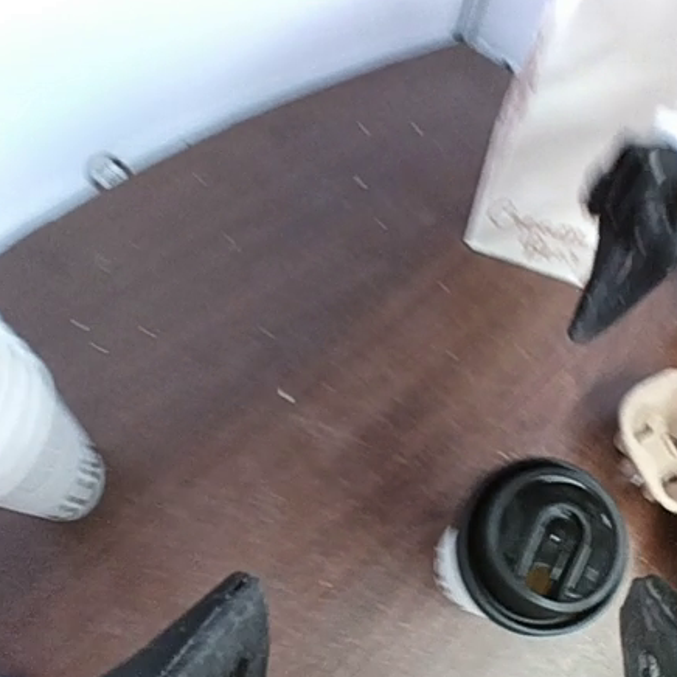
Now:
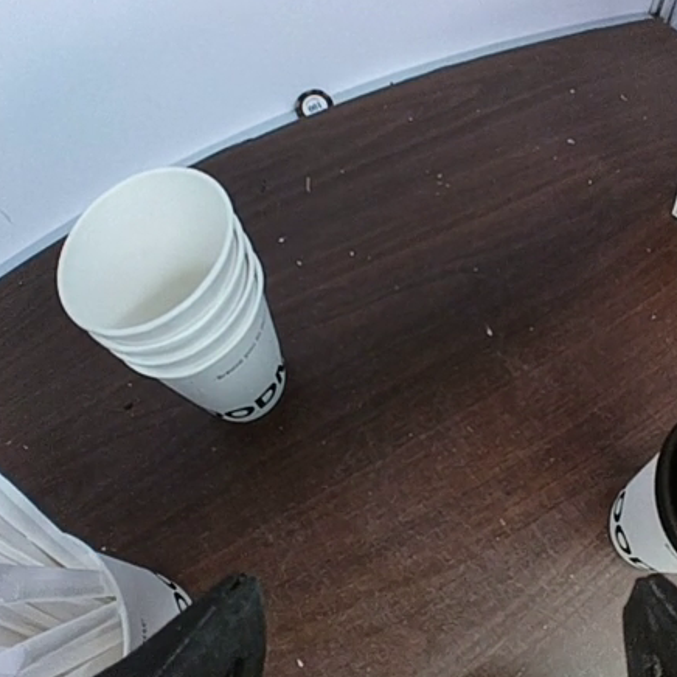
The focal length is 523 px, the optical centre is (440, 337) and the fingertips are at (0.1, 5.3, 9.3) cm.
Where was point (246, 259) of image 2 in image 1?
[26, 369]
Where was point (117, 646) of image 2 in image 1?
out of view
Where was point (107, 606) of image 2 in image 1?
out of view
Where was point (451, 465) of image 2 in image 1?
[268, 536]
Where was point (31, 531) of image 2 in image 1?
out of view
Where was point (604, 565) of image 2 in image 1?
[436, 610]
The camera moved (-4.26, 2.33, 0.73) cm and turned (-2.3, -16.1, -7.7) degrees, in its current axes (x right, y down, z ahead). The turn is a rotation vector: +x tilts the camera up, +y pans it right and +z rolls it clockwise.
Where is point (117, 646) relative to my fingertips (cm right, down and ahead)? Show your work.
Same point in image 1: out of view, so can't triangulate
Depth by eye ≈ 16.9 cm
Right of the camera ≈ -14.0 cm
Down from the camera ≈ 13.4 cm
Offset = (right, down, depth) - fingertips = (-14.0, 13.4, 16.9) - (0.1, 5.3, 9.3) = (-14.1, 8.1, 7.6) cm
Is that point where the fingertips would close? no
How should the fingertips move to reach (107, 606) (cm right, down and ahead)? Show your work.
Same point in image 1: out of view, so can't triangulate
Depth by eye ≈ 17.4 cm
Right of the camera ≈ -14.4 cm
Down from the camera ≈ 11.6 cm
Offset = (right, down, depth) - fingertips = (-14.4, 11.6, 17.4) - (0.1, 5.3, 9.3) = (-14.5, 6.3, 8.1) cm
Is that point where the fingertips would close? no
